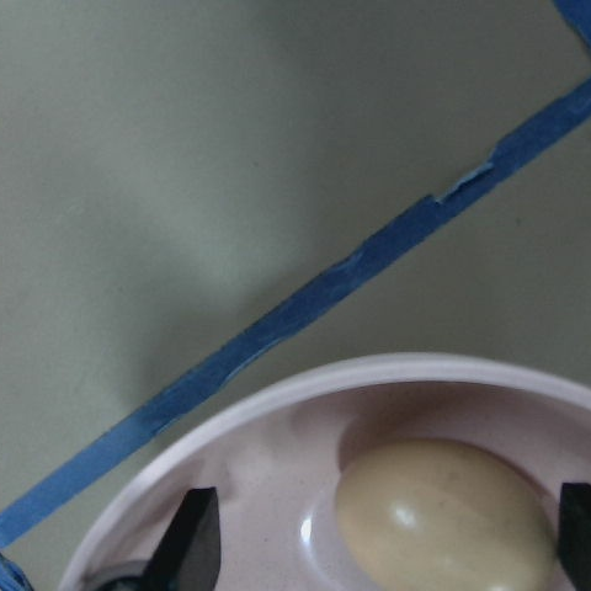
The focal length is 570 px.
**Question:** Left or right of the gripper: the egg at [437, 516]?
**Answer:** Right, I think.

